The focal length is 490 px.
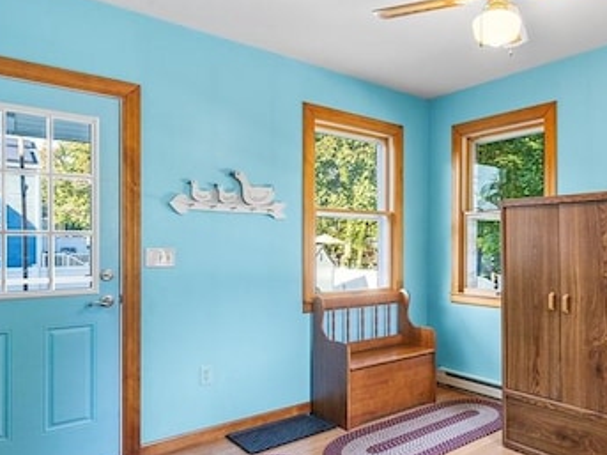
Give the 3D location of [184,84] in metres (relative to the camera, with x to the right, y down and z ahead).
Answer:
(-0.69, -0.88, 3.30)

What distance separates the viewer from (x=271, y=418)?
3.50 m

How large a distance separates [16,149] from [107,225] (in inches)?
21.6

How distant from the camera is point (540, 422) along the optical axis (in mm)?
2629

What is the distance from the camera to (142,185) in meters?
3.15

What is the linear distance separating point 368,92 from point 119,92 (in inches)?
73.5

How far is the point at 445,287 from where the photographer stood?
4200 mm

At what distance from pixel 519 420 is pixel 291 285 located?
1.80m

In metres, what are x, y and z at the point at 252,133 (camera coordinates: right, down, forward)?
(-0.31, -0.63, 3.52)

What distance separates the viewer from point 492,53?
3287 millimetres

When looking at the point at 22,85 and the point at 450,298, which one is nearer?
the point at 22,85

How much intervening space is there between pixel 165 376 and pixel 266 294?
801 mm

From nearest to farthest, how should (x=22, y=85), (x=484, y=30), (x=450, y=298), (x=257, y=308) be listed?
(x=484, y=30)
(x=22, y=85)
(x=257, y=308)
(x=450, y=298)

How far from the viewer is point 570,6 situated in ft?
8.28

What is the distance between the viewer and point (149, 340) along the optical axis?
3128 mm

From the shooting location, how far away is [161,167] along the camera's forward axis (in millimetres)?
3219

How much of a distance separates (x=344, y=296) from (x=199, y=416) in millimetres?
1290

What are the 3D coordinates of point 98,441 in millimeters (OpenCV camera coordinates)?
(-1096, 1197, 2988)

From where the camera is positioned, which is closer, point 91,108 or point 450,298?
point 91,108

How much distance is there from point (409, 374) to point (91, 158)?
2474 millimetres

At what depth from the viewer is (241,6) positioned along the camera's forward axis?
295 centimetres

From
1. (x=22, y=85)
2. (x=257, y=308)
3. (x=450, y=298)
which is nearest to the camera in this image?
(x=22, y=85)
